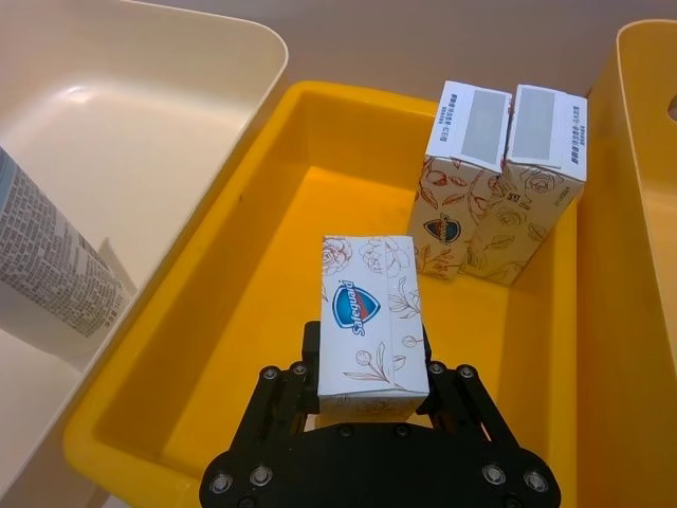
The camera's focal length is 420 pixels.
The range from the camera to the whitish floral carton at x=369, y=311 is 147 millimeters.
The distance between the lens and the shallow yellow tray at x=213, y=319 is 225 millimeters.
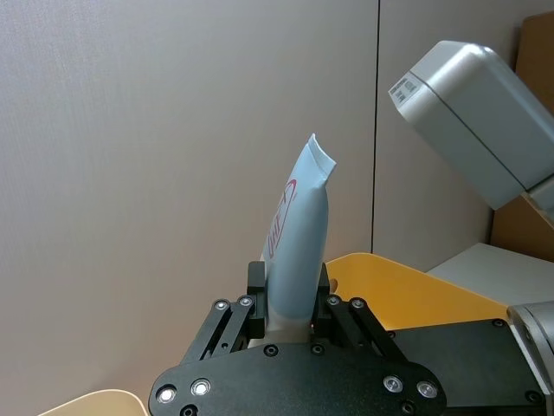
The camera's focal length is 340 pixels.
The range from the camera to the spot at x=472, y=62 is 81 millimeters.
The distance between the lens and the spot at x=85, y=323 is 344 millimeters.
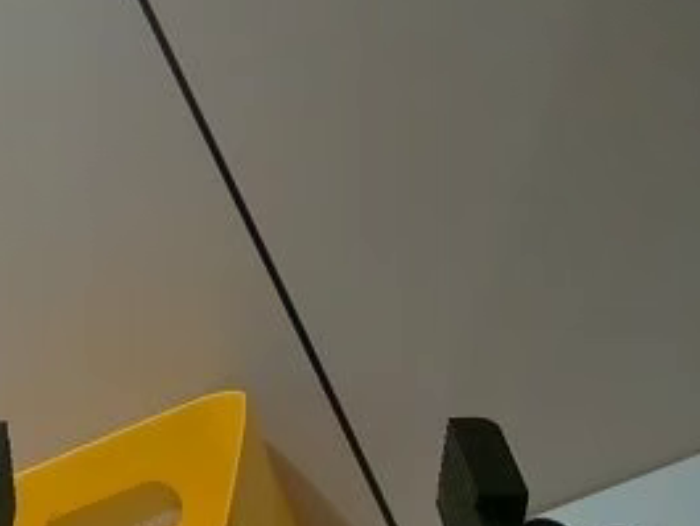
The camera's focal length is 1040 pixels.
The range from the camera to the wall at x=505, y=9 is 494 millimeters.
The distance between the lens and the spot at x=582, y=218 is 513 millimeters.
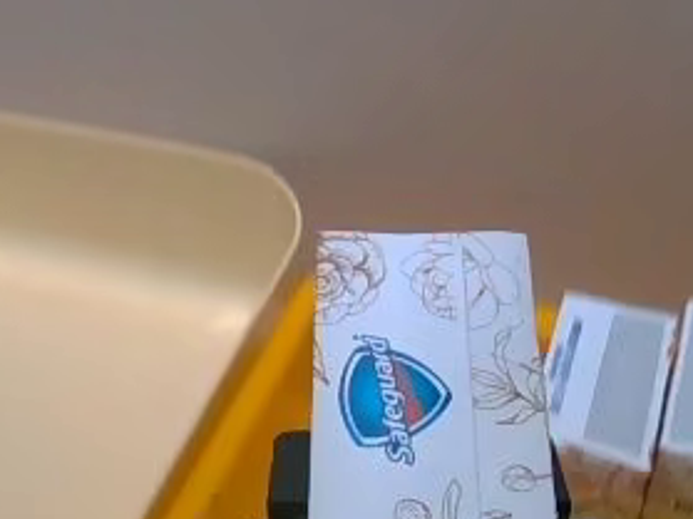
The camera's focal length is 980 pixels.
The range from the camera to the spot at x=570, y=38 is 334 millimeters.
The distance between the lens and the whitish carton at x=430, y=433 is 143 millimeters.
